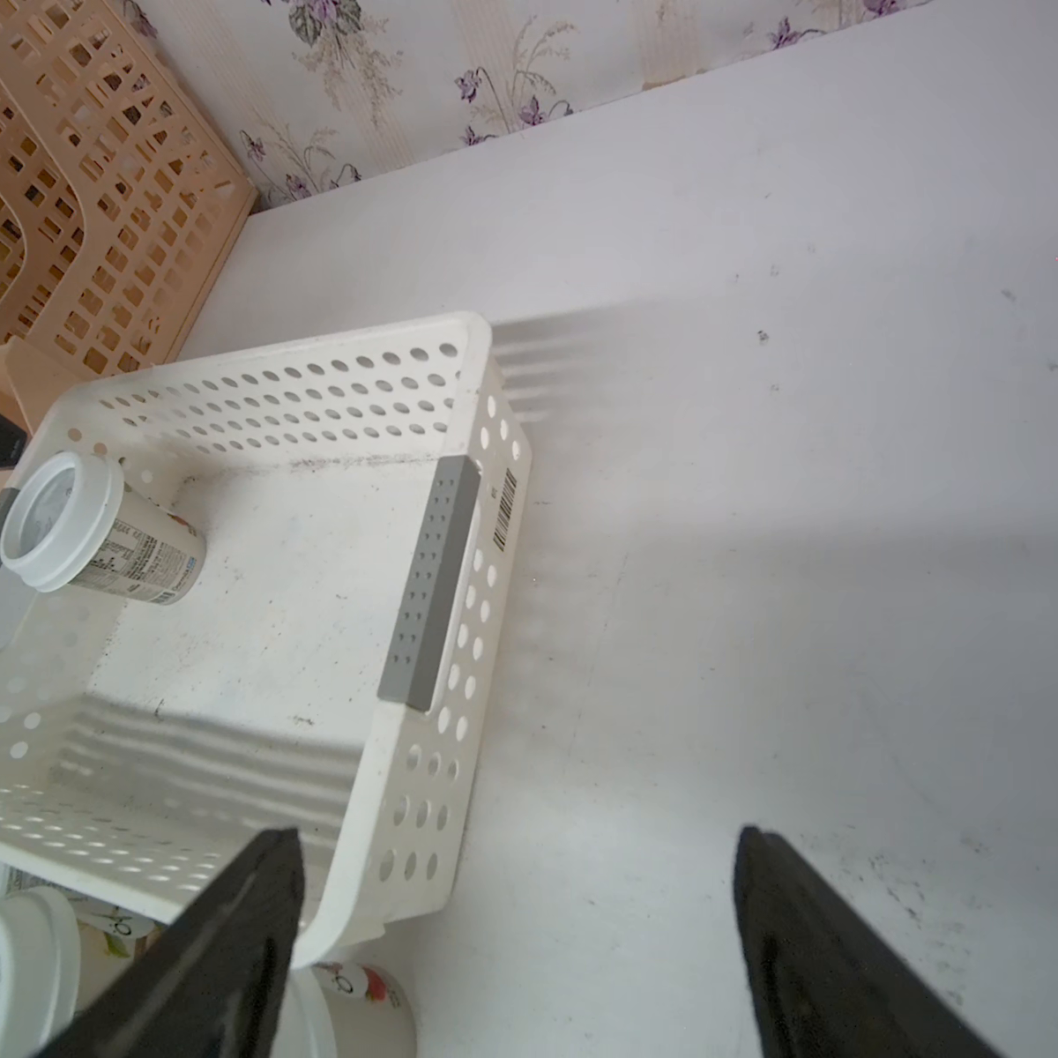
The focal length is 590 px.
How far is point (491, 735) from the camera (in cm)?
24.6
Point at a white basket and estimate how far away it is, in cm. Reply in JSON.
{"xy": [103, 751], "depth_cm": 33.0}
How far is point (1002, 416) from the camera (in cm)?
22.4
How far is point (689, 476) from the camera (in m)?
0.263
